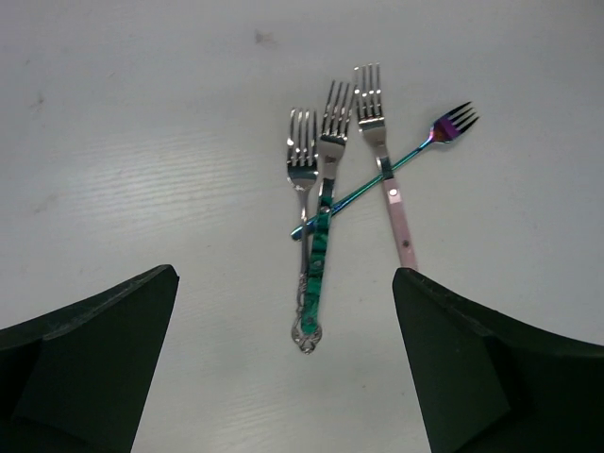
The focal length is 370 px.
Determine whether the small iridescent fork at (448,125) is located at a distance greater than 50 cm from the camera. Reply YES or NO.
NO
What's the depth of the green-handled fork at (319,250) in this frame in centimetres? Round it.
around 31 cm
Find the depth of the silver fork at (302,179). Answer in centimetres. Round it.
around 32 cm
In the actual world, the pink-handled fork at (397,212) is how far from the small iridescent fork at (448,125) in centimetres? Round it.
around 9 cm
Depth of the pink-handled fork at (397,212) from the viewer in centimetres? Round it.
around 32 cm
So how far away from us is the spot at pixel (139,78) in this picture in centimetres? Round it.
around 31 cm
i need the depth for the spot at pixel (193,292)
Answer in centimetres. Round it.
around 30 cm
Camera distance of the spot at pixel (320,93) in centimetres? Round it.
around 33 cm
